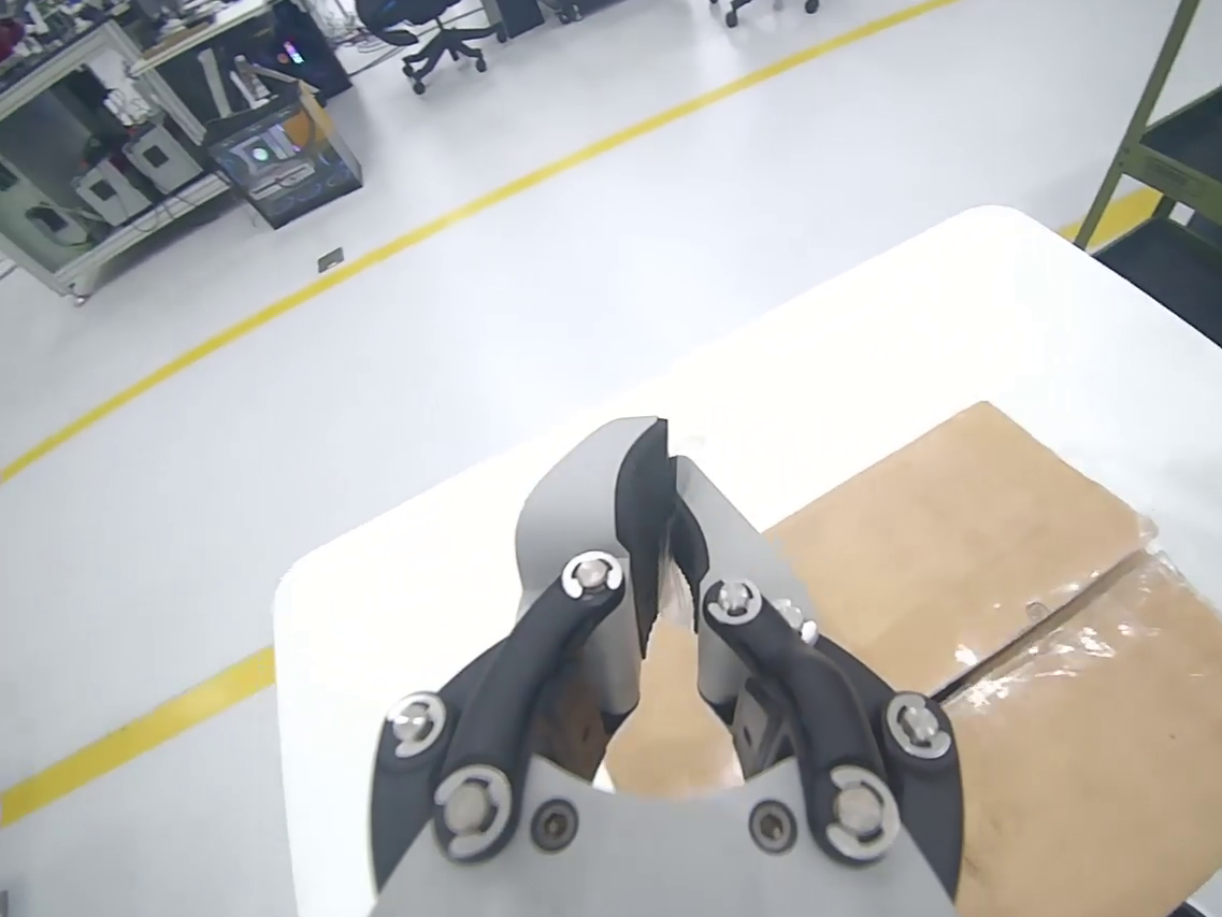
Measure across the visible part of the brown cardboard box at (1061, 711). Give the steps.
Physical size ≈ 24.5 cm
Opposite edges: (899, 452), (1181, 902)
Size in pixels = √((1181 - 899)² + (902 - 452)²) = 531 px
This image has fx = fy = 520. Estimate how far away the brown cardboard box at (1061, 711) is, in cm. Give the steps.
Distance = focal length · physical size / size in pixels = 520 · 24.5 / 531 = 24.0 cm
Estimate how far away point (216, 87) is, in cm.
205.4
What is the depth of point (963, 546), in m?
0.28
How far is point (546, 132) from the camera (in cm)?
222.3
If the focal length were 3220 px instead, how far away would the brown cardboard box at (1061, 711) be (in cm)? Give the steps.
Distance = focal length · physical size / size in pixels = 3220 · 24.5 / 531 = 148.6 cm
